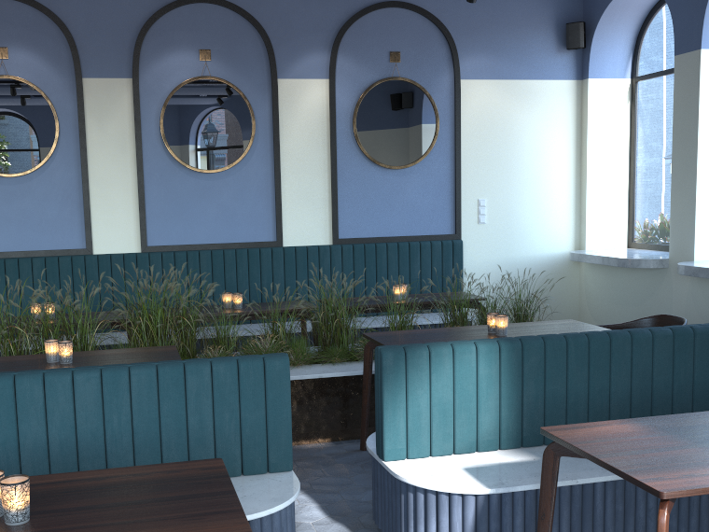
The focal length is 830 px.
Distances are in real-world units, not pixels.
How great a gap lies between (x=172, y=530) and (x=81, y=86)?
579 cm

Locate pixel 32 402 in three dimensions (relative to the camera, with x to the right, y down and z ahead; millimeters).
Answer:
(-1261, 534, 3153)

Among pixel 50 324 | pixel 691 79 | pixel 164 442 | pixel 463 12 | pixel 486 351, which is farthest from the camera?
pixel 463 12

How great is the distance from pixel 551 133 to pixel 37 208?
4.95 metres

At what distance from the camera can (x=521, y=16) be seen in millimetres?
8210

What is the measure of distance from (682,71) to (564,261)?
225 centimetres

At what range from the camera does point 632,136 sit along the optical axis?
8.48 m

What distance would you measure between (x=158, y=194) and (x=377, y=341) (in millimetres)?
3323

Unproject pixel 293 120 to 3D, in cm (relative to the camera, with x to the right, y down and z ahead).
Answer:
(-57, -133, 767)

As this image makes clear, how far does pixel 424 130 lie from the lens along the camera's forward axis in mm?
8017

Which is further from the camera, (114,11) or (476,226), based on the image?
(476,226)

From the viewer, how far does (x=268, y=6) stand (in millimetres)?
7521

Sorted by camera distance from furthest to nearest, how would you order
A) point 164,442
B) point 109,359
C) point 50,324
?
point 50,324 → point 109,359 → point 164,442

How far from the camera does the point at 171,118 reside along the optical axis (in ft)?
24.1

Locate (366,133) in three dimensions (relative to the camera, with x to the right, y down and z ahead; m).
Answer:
(0.11, -1.24, 7.86)

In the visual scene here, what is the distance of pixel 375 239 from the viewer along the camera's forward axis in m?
7.95

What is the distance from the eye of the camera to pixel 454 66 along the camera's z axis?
8038mm

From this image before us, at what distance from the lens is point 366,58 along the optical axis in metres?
7.81

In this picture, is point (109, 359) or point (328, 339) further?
point (328, 339)

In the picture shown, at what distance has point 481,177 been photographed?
8.23 meters

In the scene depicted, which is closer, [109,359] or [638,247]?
[109,359]

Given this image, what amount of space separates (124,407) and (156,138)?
4.50m

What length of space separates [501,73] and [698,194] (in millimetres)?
2282
